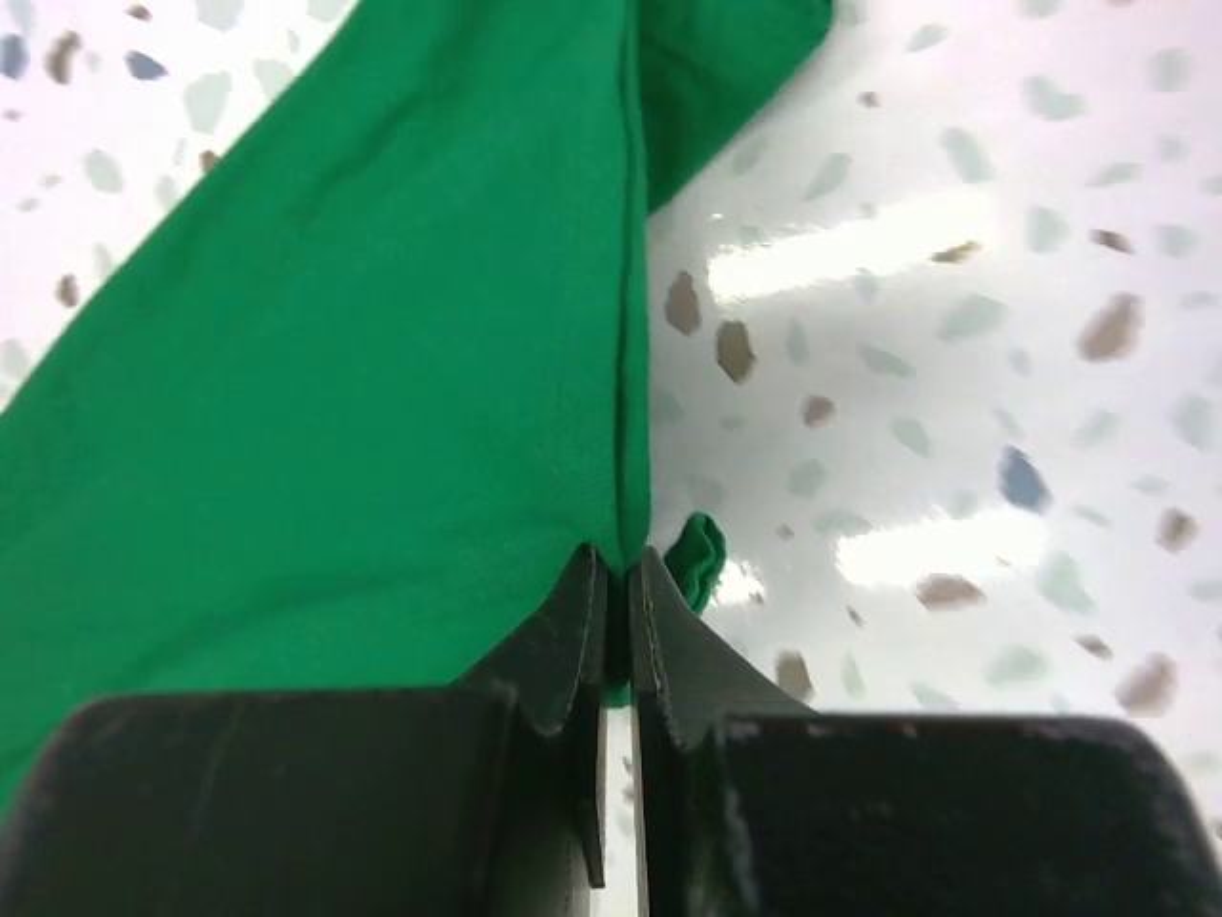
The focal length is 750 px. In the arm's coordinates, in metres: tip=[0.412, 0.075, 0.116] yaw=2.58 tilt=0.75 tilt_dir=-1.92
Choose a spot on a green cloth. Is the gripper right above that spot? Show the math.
Green cloth: pixel (329, 434)
Going straight down, the gripper lands at: (688, 472)
Error right in the picture ≈ -0.126 m
Error up in the picture ≈ 0.012 m
Picture right, in the arm's axes = (cos(yaw), sin(yaw)) = (cos(2.58), sin(2.58)) = (-0.846, 0.533)
Picture up, in the arm's axes = (-sin(yaw), cos(yaw)) = (-0.533, -0.846)
Move = error right × picture right + error up × picture up = -0.126 × (-0.846, 0.533) + 0.012 × (-0.533, -0.846) = (0.100, -0.077) m
Goal = tip + move = (0.412, 0.075) + (0.100, -0.077) = (0.512, -0.002) m
Distance to move = √(0.100² + (-0.077)²) = 0.126 m
Lined up (within 0.02 m)? 0.126 ≥ 0.02, so no
